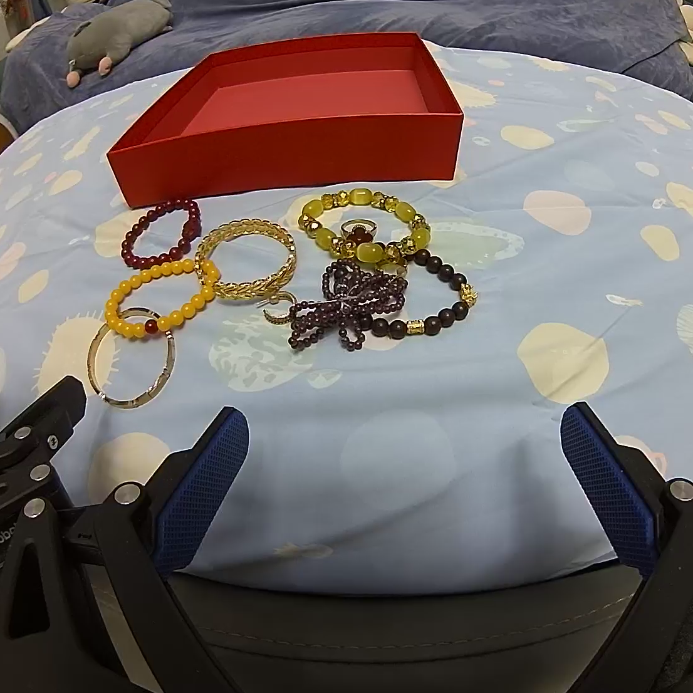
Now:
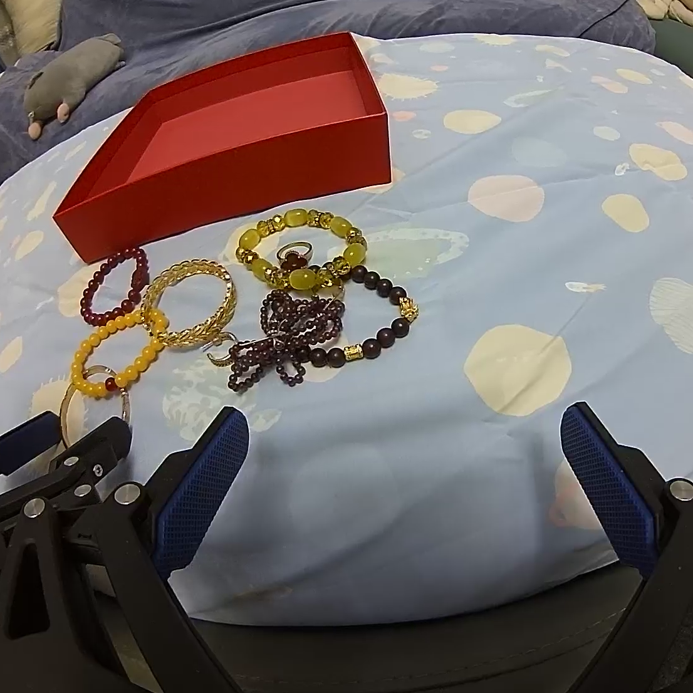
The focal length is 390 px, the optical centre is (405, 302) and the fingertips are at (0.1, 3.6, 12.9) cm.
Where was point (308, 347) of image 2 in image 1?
[371, 316]
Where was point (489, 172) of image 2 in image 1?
[543, 186]
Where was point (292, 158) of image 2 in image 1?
[358, 141]
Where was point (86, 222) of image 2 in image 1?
[138, 166]
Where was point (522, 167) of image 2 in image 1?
[573, 187]
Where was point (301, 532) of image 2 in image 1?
[352, 492]
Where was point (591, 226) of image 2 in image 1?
[630, 249]
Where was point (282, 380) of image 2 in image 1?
[342, 343]
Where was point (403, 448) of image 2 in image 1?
[459, 419]
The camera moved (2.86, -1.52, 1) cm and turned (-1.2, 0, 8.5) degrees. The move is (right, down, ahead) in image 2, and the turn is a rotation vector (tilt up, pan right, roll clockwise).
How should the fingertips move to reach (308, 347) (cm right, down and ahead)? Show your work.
Match in image 1: (371, 316)
Lens distortion: small
Without the rotation = (371, 316) rotated by (1.2, 0, -8.5) degrees = (373, 313)
Parallax in x = 373 - 308 = 65 px
Pixels from centre = 373 - 405 = -32 px
Depth = (focal length * move right - pixels from centre * move ahead) / parallax = (390 * 2.86 - (-32) * 1) / 65 = (1115.4 - (-32)) / 65 = 1147.4 / 65 = 17.7 cm
Right of the camera = (x - centre x) * depth / focal length = (308 - 405) * 17.7 / 390 = -4.4 cm
Down from the camera = (y - centre y) * depth / focal length = (347 - 302) * 17.7 / 390 = 2.0 cm
Offset = (right, down, depth) - fingertips = (-4.4, 2.0, 17.7) - (0.1, 3.6, 12.9) = (-4.5, -1.6, 4.8) cm
Between the fingers? no
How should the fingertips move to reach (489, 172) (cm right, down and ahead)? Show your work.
Match in image 1: (543, 186)
Lens distortion: too large to triangulate
Depth by eye ~ 24.1 cm
Right of the camera ~ 5.5 cm
Down from the camera ~ -8.5 cm
Offset = (right, down, depth) - fingertips = (5.5, -8.5, 24.1) - (0.1, 3.6, 12.9) = (5.4, -12.1, 11.2) cm
Between the fingers? no
